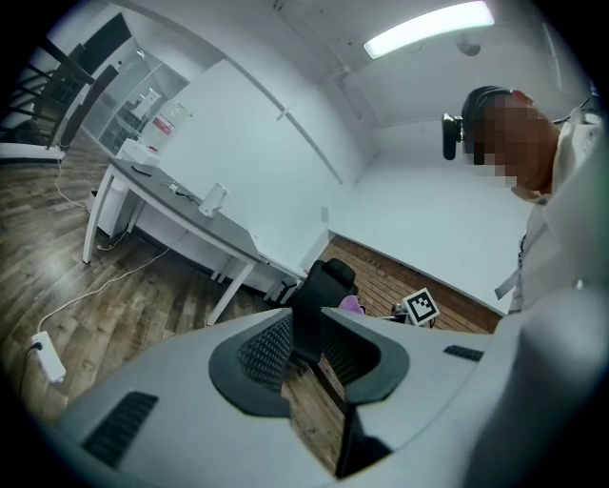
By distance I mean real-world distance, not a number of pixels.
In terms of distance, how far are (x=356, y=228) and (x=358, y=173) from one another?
102.7 cm

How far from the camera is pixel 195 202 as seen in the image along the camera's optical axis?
103.2cm

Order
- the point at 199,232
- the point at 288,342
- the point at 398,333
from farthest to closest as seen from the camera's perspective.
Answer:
the point at 199,232 → the point at 288,342 → the point at 398,333

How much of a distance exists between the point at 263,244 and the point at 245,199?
53.5cm

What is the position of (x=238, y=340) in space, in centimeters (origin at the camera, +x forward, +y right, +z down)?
(6.0, -3.3, 5.2)

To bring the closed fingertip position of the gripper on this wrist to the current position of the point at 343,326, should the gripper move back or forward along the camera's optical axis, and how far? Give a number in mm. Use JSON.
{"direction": "back", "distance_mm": 28}

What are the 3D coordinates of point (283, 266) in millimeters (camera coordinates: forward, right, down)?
(1338, -201, 261)

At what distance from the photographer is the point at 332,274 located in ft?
4.531

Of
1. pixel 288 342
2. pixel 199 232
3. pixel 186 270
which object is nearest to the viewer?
pixel 288 342

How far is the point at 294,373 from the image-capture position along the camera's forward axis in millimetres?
1043

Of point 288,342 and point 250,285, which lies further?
point 250,285

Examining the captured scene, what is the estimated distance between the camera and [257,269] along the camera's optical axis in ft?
6.048

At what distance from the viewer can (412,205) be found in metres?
1.326

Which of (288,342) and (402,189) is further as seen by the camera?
(402,189)

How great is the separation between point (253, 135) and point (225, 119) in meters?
0.342

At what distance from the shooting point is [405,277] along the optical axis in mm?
1162

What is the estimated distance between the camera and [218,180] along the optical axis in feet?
4.263

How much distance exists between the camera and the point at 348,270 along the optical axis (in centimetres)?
133.7

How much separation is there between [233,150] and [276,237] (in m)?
1.119

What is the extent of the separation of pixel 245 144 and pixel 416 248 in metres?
1.973

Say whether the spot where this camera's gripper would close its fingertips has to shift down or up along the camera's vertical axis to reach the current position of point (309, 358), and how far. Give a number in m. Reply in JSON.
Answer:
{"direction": "down", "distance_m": 0.751}

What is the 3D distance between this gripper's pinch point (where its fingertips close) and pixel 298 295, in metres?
1.311

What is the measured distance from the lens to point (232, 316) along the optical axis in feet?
4.115

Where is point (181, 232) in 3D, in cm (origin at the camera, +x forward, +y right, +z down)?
(127.0, -131.4, -7.1)

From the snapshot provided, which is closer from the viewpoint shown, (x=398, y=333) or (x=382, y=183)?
(x=398, y=333)

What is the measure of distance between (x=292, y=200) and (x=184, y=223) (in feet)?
4.165

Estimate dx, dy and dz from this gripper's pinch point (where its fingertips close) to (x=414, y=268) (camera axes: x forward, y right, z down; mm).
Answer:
(952, 944, 203)
